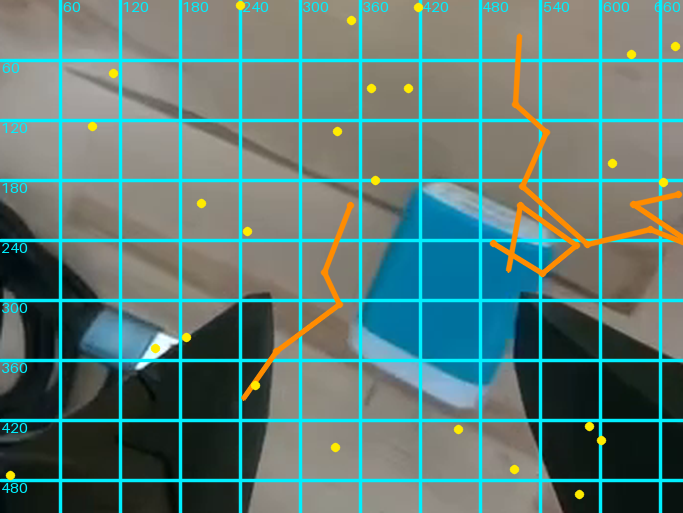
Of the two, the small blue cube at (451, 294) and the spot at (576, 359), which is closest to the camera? The spot at (576, 359).
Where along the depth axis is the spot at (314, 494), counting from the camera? 7.3 inches.
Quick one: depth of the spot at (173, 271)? 7.4 inches.
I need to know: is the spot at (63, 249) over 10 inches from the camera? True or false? False.
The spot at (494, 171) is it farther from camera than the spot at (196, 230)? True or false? False.
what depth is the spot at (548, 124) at 5.8 inches.
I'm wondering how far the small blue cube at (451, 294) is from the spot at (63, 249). 5.0 inches.
